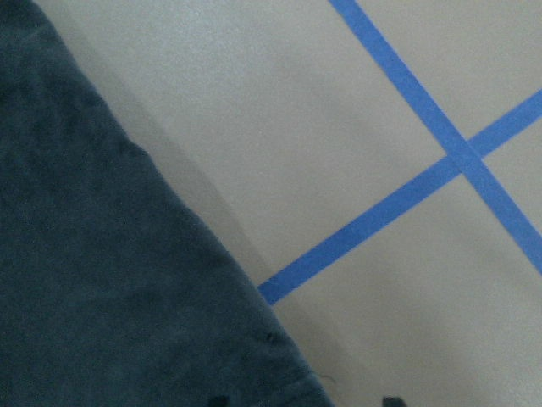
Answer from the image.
The camera sees the spot at column 46, row 344 at a depth of 169 mm.
The scene depth at the spot at column 189, row 292 is 166 mm.
The spot at column 129, row 18 lies at a distance from the spot at column 34, row 82 of about 55 mm.
The distance between the camera and the spot at column 307, row 119 comes out to 179 mm.
Measured from the camera, the spot at column 129, row 18 is 193 mm away.
The camera sees the spot at column 304, row 116 at a depth of 180 mm.
